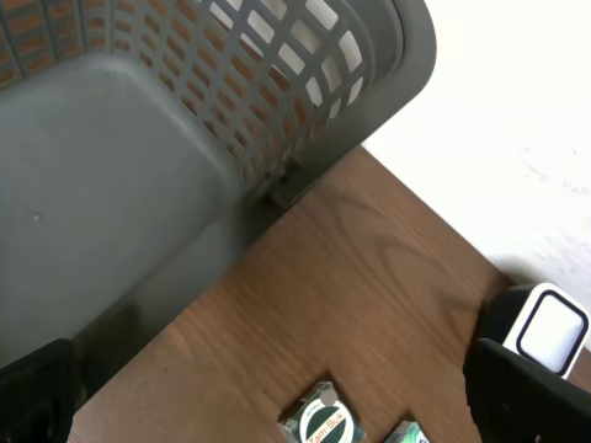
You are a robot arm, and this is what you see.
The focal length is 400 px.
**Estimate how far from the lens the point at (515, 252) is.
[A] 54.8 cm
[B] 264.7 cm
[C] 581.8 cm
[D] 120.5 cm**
[A]

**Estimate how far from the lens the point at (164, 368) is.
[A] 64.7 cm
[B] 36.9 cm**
[B]

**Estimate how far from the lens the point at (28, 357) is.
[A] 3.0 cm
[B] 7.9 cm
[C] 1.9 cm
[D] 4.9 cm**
[B]

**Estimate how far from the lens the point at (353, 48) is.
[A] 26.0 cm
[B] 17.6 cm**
[A]

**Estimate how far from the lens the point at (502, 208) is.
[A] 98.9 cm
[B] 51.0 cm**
[B]

